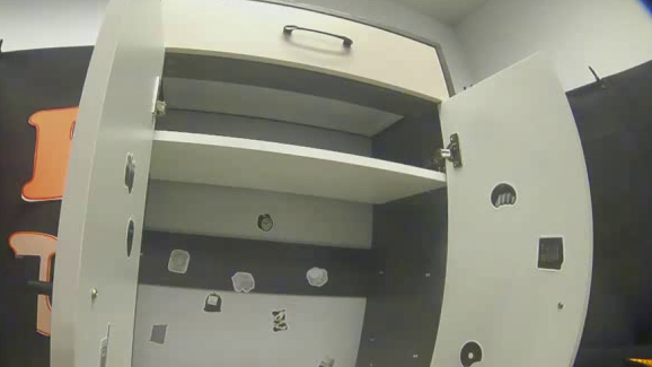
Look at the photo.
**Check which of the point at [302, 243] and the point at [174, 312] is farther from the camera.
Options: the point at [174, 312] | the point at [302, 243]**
the point at [302, 243]

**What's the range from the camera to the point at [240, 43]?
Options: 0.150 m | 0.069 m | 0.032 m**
0.150 m

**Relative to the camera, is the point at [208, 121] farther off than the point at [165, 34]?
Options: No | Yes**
Yes

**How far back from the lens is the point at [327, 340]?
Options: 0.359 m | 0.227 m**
0.227 m

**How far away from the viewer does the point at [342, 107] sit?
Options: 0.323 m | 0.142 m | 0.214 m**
0.214 m

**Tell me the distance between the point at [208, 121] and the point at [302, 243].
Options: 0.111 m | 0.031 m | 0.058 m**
0.111 m

